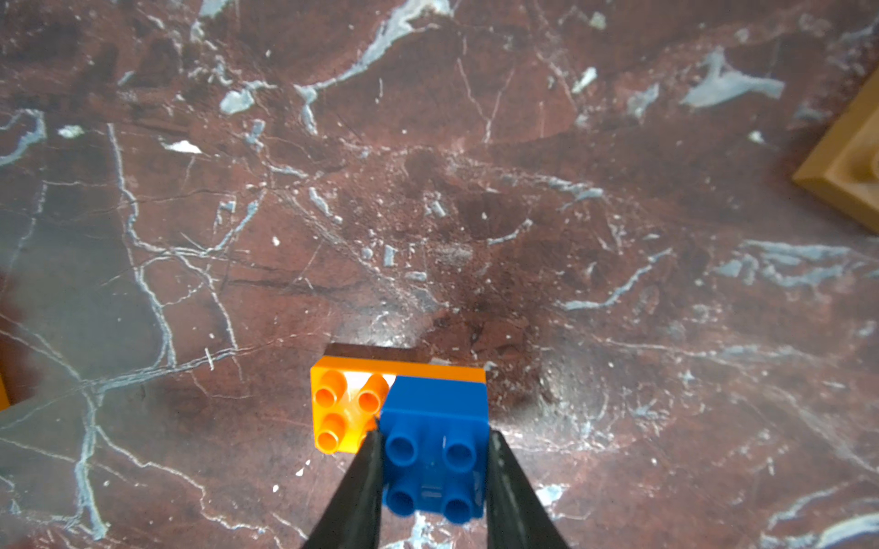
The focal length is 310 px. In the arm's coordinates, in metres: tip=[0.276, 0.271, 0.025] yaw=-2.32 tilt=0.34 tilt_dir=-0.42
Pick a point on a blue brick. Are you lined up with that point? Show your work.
Blue brick: pixel (436, 403)
Where the gripper would land: (434, 445)
Gap right in the image ≈ 0.000 m
Gap up in the image ≈ 0.012 m
Image right, in the arm's axes = (cos(yaw), sin(yaw)) = (cos(-2.32), sin(-2.32)) = (-0.681, -0.732)
Image up, in the arm's axes = (-sin(yaw), cos(yaw)) = (0.732, -0.681)
Move = gap right * image right + gap up * image up = 0.000 * (-0.681, -0.732) + 0.012 * (0.732, -0.681) = (0.009, -0.008) m
Goal = tip + move = (0.276, 0.271) + (0.009, -0.008) = (0.285, 0.263) m
Distance to move = sqrt(0.009^2 + (-0.008)^2) = 0.012 m
Lined up (within 0.02 m)? 0.012 < 0.02, so yes
